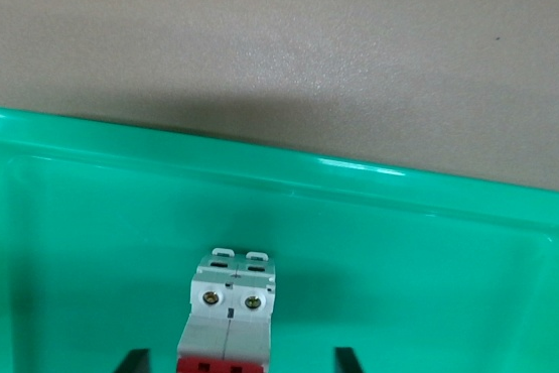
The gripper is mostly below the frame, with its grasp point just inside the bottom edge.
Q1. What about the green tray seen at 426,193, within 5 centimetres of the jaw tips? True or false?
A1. false

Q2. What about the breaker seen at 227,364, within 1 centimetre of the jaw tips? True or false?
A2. false

